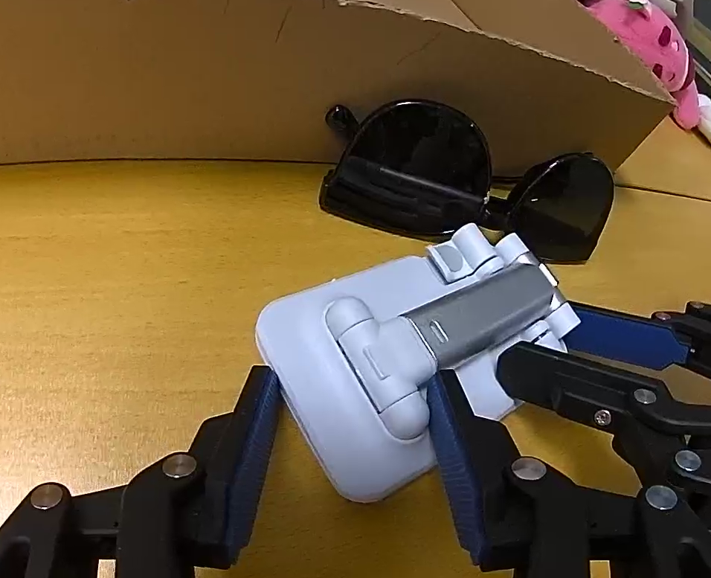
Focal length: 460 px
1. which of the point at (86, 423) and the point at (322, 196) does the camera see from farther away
Of the point at (86, 423) and the point at (322, 196), the camera is farther from the point at (322, 196).
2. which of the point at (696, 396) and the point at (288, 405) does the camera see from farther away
Of the point at (696, 396) and the point at (288, 405), the camera is farther from the point at (696, 396).
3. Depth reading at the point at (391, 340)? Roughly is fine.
The point at (391, 340) is at a depth of 124 millimeters.
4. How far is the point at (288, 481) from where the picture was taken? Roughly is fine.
The point at (288, 481) lies at roughly 118 millimeters from the camera.
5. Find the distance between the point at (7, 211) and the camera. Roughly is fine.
The point at (7, 211) is at a depth of 130 millimeters.
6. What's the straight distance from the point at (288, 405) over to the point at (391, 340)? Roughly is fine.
The 3D distance between the point at (288, 405) and the point at (391, 340) comes to 36 millimeters.
